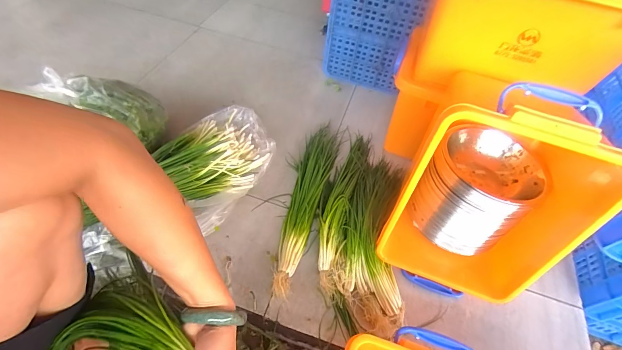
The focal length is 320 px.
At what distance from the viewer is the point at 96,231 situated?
55.3 cm

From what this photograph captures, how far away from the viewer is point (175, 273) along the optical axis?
1.108ft

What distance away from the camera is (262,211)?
28.48 inches

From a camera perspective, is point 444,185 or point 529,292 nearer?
point 444,185

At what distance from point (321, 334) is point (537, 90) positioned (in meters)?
0.51

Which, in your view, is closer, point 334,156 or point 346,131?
point 334,156

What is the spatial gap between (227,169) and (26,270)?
0.43m

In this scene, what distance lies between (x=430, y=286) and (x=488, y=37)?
1.558 ft

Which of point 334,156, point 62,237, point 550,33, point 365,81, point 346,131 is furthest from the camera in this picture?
point 365,81

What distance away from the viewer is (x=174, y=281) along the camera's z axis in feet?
1.13

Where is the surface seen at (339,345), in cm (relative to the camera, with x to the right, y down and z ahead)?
(5.0, 30.1, 56.6)

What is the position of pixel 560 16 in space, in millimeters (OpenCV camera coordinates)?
(383, -243, 493)

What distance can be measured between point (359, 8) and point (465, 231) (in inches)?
24.65

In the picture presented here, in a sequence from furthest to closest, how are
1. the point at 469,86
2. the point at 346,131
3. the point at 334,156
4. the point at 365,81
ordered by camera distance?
the point at 365,81, the point at 346,131, the point at 334,156, the point at 469,86

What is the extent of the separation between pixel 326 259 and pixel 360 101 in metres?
0.59

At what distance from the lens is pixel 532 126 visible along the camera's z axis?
414 mm

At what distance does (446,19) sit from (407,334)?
1.749ft

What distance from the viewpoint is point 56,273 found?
0.29 m

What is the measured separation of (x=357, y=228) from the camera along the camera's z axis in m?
0.66

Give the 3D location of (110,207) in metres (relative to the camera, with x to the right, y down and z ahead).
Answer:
(-0.173, 0.028, 0.279)

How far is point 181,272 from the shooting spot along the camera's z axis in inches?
13.17

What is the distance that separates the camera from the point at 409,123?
2.484ft

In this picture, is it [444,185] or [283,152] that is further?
[283,152]
